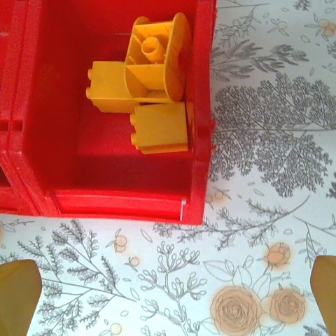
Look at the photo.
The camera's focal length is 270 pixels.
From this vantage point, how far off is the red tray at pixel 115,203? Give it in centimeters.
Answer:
about 19.4 cm
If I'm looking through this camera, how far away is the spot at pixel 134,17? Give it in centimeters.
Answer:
about 22.9 cm
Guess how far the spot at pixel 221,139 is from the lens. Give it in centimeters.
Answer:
about 23.6 cm
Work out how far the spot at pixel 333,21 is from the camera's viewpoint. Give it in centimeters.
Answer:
about 24.3 cm
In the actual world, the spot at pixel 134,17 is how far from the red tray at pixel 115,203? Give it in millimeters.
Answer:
about 156 mm
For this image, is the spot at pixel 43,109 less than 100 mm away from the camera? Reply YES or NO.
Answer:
NO
